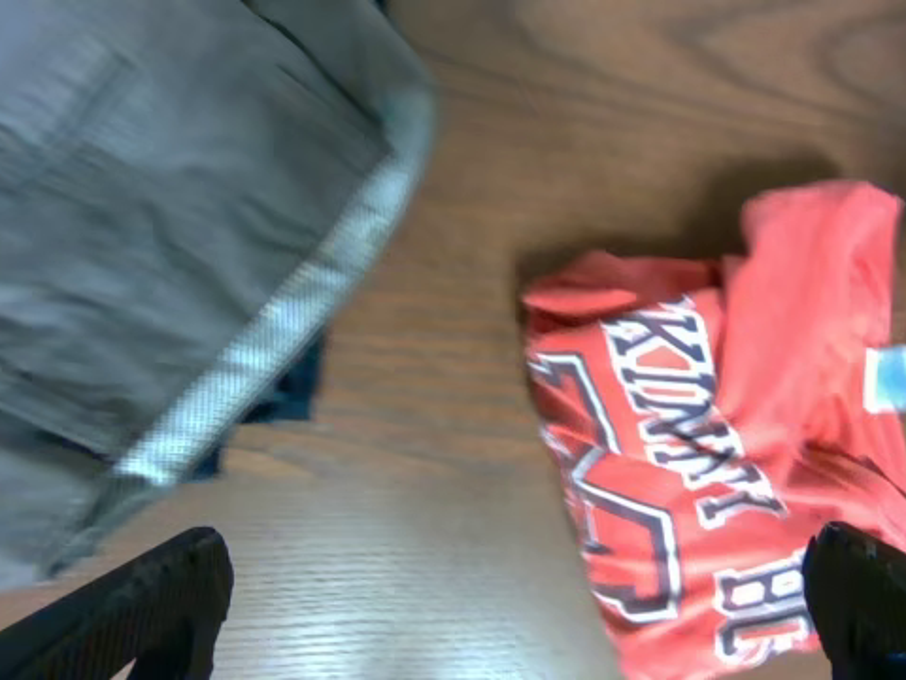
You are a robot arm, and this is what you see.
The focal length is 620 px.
Which one is the hand closer to, the small white tag or the T-shirt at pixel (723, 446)? Tell me briefly.
closer: the T-shirt

